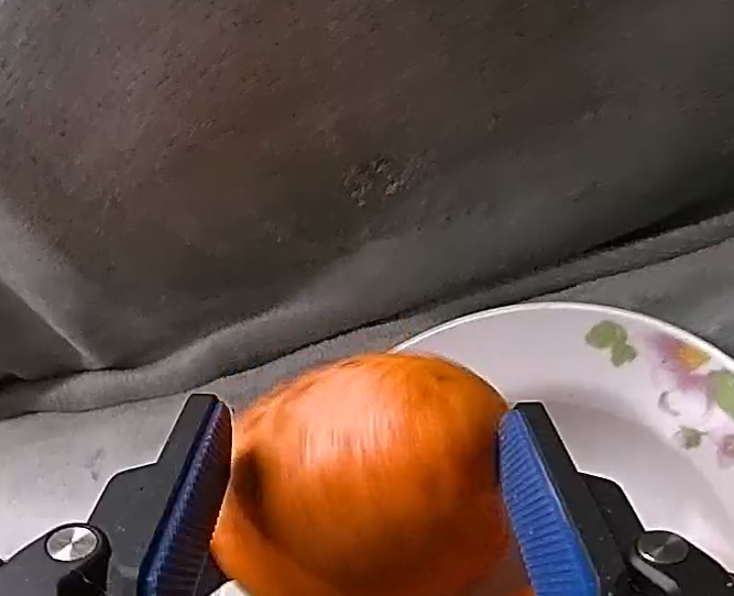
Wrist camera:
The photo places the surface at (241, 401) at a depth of 28 centimetres.
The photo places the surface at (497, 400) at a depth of 13 centimetres.
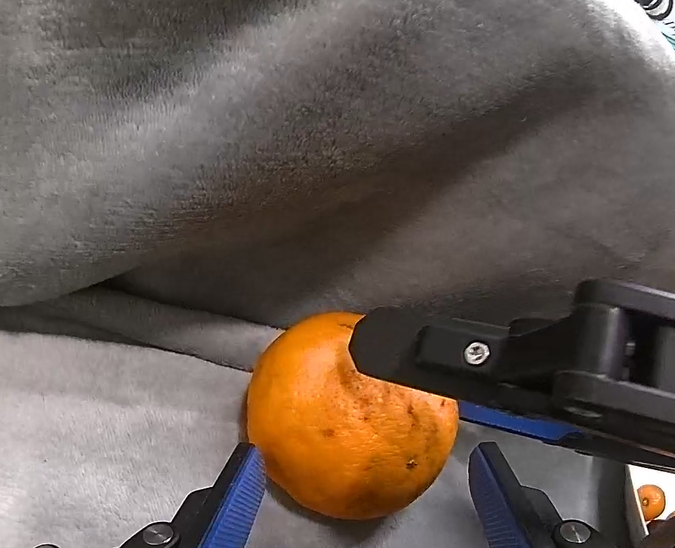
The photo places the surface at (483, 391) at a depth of 8 centimetres.
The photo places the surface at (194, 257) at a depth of 15 centimetres.
